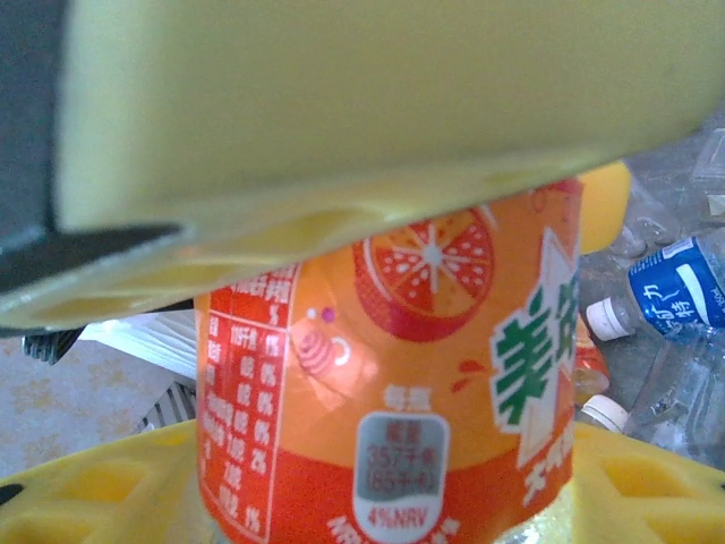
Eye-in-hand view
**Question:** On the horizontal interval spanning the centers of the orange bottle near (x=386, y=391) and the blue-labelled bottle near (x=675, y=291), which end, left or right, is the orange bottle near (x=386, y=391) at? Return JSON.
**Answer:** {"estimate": "left"}

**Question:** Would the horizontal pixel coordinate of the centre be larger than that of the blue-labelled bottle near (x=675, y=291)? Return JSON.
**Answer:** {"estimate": "no"}

